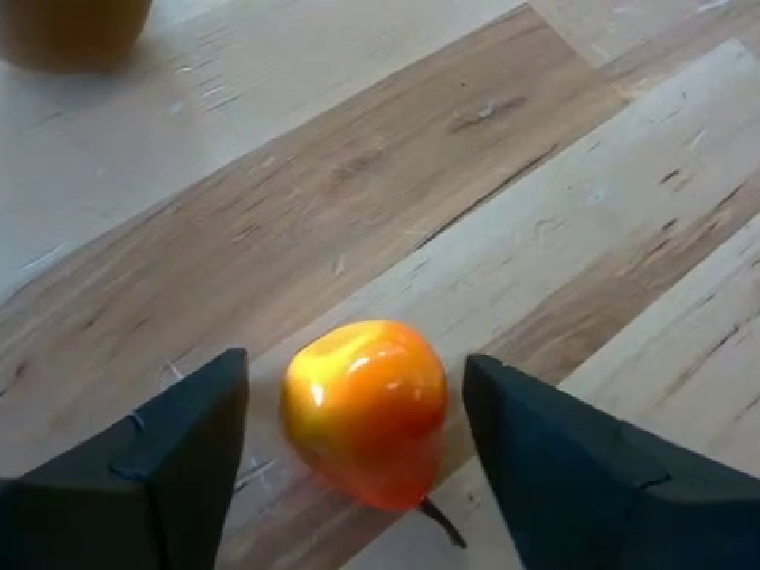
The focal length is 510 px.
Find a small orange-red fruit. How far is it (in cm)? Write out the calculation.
Position in the image: (368, 407)
Opposite edges: (351, 495), (376, 321)
Size in pixels = sqrt((376 - 351)**2 + (495 - 321)**2) = 176 px
True size ~ 3.4 cm
Distance from the camera = focal length * true size / size in pixels = 510 * 3.4 / 176 = 9.9 cm
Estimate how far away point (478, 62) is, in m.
0.143
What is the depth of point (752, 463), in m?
0.116
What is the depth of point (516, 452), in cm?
8.0
